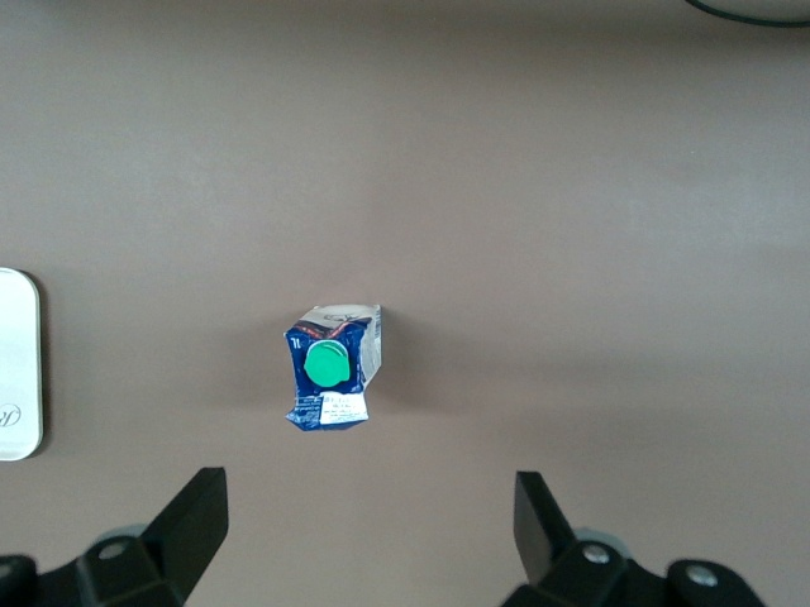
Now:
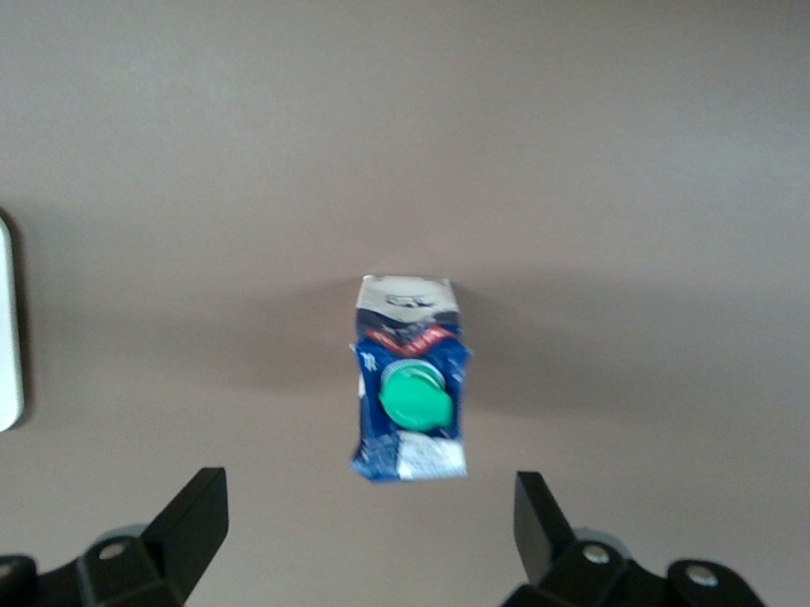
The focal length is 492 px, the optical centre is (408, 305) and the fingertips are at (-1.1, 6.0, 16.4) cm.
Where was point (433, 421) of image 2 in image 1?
[340, 379]
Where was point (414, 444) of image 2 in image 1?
[331, 400]
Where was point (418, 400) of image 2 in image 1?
[329, 365]
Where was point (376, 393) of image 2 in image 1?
[302, 365]
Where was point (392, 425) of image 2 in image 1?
[316, 388]
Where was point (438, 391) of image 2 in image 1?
[342, 357]
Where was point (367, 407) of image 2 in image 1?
[296, 375]
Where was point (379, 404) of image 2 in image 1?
[304, 372]
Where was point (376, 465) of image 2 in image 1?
[305, 416]
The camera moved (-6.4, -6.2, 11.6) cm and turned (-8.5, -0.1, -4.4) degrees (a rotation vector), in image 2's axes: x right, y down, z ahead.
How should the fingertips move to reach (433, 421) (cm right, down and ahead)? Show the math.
Same point in image 1: (340, 379)
Lens distortion: small
With the camera's turn undone = (340, 379) rotated by (8.5, 0.1, 4.4) degrees = (339, 300)
Disparity in y = 300 - 421 = -121 px
Pixels from centre = 300 - 305 = -5 px
Depth = (focal length * move down - pixels from centre * move ahead) / disparity = (492 * (-6.2) - (-5) * 11.6) / (-121) = (-3050.4 - (-58)) / (-121) = -2992.4 / (-121) = 24.7 cm
Right of the camera = (x - centre x) * depth / focal length = (433 - 408) * 24.7 / 492 = 1.3 cm
Down from the camera = (y - centre y) * depth / focal length = (421 - 305) * 24.7 / 492 = 5.8 cm
From the fingertips = (right, down, depth) - fingertips = (1.3, 5.8, 24.7) - (-1.1, 6.0, 16.4) = (2.4, -0.2, 8.3) cm
Between the fingers? no
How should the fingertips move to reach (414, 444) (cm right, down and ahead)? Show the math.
Same point in image 1: (331, 400)
Lens distortion: small
With the camera's turn undone = (331, 400) rotated by (8.5, 0.1, 4.4) degrees = (329, 320)
Disparity in y = 320 - 444 = -124 px
Pixels from centre = 320 - 305 = 15 px
Depth = (focal length * move down - pixels from centre * move ahead) / disparity = (492 * (-6.2) - 15 * 11.6) / (-124) = (-3050.4 - 174) / (-124) = -3224.4 / (-124) = 26.0 cm
Right of the camera = (x - centre x) * depth / focal length = (414 - 408) * 26.0 / 492 = 0.3 cm
Down from the camera = (y - centre y) * depth / focal length = (444 - 305) * 26.0 / 492 = 7.3 cm
From the fingertips = (right, down, depth) - fingertips = (0.3, 7.3, 26.0) - (-1.1, 6.0, 16.4) = (1.4, 1.3, 9.6) cm
Between the fingers? no
